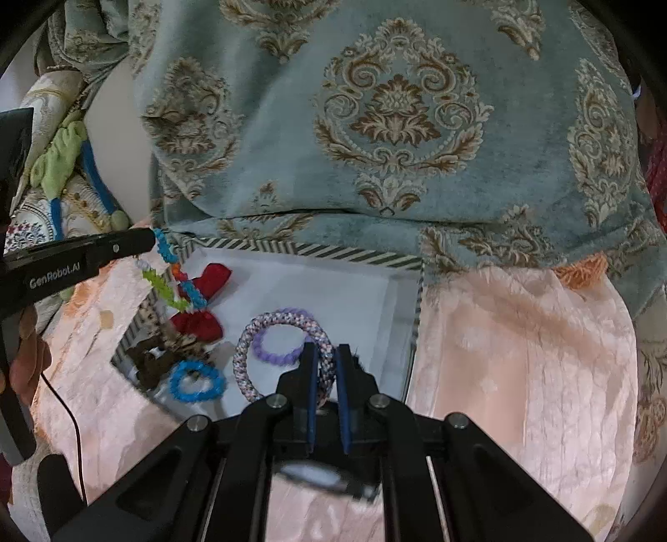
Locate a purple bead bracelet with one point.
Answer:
[277,358]

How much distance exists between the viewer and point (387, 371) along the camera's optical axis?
8.33 inches

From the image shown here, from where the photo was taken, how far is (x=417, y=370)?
20.9cm

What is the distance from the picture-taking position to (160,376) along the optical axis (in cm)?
24.0

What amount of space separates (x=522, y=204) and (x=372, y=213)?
0.187 metres

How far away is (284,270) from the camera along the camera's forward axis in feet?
1.015

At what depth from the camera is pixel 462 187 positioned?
24.0 cm

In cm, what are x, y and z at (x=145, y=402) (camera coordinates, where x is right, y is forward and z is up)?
(-20.6, 22.1, -13.8)

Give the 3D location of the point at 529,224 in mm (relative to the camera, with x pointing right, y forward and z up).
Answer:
(251, 228, 73)

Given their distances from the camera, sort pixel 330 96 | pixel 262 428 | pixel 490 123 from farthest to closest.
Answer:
1. pixel 330 96
2. pixel 490 123
3. pixel 262 428

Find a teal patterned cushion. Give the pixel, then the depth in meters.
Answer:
(396, 125), 0.237 meters

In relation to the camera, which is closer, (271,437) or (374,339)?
(271,437)

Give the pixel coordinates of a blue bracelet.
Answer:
(196, 382)

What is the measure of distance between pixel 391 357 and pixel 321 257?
0.139 m

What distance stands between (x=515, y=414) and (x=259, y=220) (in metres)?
0.387

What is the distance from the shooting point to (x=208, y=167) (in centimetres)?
34.7

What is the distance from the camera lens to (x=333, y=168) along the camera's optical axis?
0.922 ft

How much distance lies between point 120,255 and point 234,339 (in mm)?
157

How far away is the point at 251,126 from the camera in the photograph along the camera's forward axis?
0.303 m

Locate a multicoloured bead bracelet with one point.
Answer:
(175, 275)

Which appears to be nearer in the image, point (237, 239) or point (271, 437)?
point (271, 437)

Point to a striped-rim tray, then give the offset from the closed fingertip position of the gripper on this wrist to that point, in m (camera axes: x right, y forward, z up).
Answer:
(317, 250), offset (-0.007, 0.160, 0.075)

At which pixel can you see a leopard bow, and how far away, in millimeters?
(186,345), 228 millimeters
